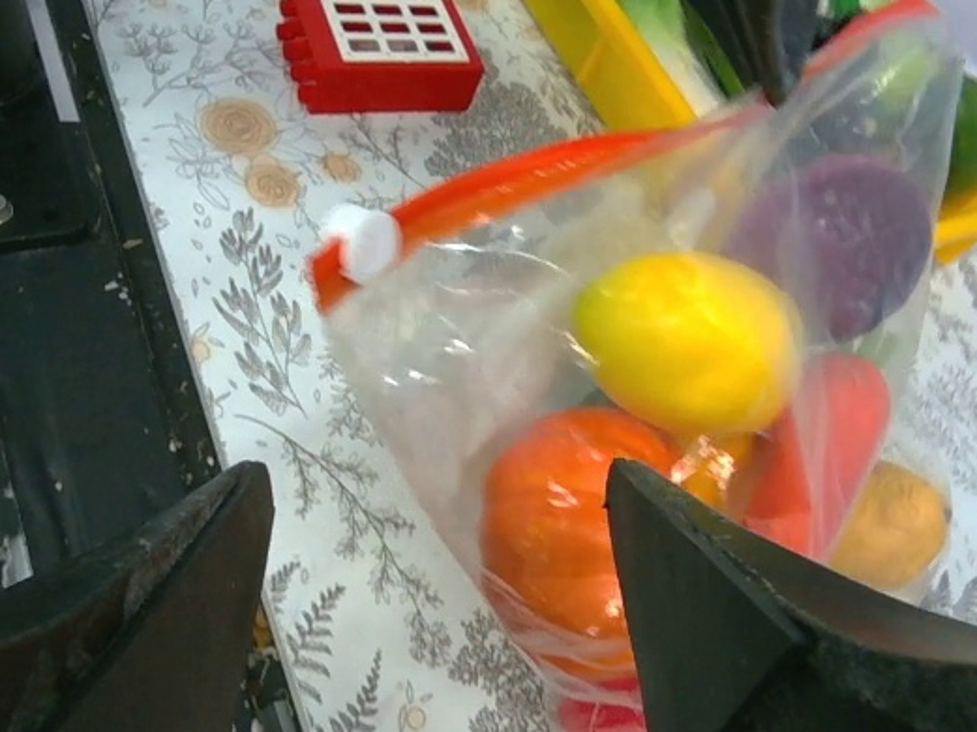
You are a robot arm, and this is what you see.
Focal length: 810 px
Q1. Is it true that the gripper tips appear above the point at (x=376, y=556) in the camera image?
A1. Yes.

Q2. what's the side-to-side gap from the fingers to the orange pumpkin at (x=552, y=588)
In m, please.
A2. Measured sideways from the fingers, the position of the orange pumpkin at (x=552, y=588) is 0.030 meters to the right.

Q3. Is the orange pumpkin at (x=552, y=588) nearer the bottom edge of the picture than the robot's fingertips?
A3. Yes.

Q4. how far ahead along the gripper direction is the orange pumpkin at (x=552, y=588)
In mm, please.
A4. The fingertips would draw even with the orange pumpkin at (x=552, y=588) after a forward move of 12 millimeters.

